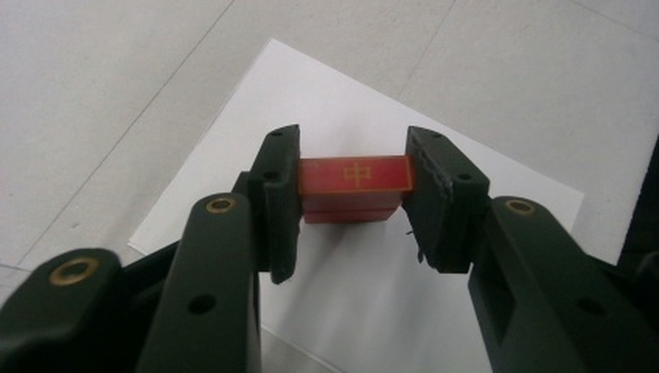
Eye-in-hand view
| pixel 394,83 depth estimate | 14.9 cm |
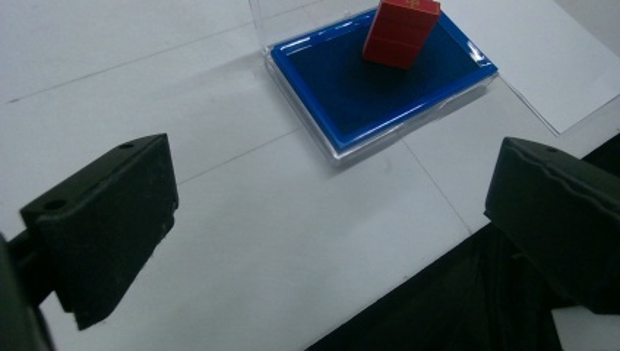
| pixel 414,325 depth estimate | 16.8 cm |
